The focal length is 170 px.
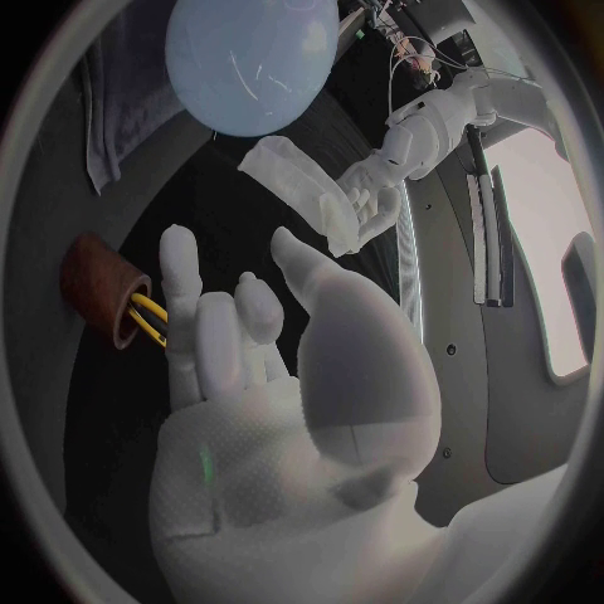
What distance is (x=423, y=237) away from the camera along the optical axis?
154.4cm

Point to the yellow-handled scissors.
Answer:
(150, 318)

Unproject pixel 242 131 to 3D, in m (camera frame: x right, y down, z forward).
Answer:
(-0.058, -0.144, 0.139)

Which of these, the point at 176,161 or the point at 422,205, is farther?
the point at 422,205

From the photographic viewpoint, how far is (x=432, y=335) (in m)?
1.201

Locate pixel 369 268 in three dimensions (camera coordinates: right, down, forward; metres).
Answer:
(0.573, -0.211, 1.264)

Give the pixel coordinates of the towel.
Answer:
[112,89]

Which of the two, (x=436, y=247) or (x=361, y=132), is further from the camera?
(x=361, y=132)

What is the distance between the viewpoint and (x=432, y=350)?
3.818 feet

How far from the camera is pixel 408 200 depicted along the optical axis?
6.154 feet

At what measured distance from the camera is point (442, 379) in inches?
39.75

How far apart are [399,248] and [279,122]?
2.052m

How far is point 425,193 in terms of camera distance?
1.648 metres

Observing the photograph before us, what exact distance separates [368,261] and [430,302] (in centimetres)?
73.9

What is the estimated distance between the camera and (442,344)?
110.1 centimetres

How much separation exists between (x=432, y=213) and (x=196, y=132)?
225.1 centimetres

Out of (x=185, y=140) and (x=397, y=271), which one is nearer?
(x=185, y=140)

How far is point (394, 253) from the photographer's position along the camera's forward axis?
1.674 m

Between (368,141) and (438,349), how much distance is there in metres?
2.425
